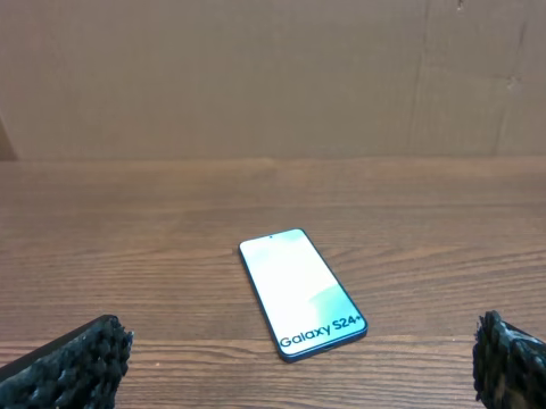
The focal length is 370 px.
Would a 20 cm slot accommodate the phone seen at (316, 319) widthwise?
yes

Let me know the depth of the phone seen at (316, 319). Measure in cm. Tell me briefly.
The phone seen at (316, 319) is at a depth of 31 cm.

